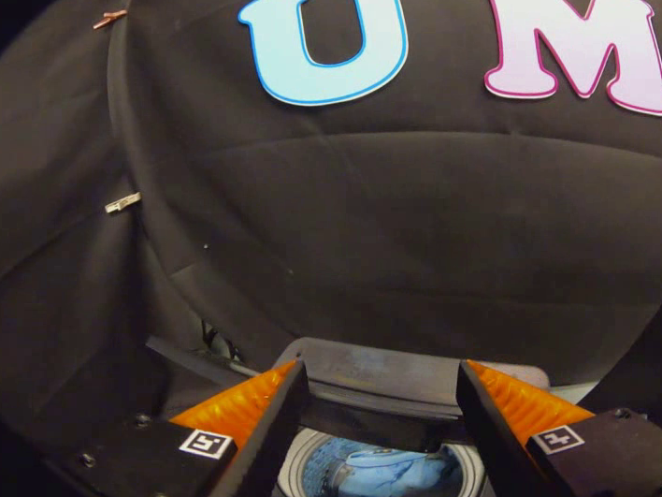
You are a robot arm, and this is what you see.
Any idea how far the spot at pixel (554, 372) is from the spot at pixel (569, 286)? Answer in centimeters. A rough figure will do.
About 39 centimeters
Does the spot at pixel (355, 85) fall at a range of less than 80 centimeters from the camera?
Yes
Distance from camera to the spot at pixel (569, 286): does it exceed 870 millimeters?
No
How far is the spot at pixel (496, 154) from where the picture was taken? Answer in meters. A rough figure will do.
About 0.41 meters
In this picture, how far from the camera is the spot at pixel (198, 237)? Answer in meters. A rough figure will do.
About 0.82 meters
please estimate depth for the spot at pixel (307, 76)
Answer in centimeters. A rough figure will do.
About 46 centimeters
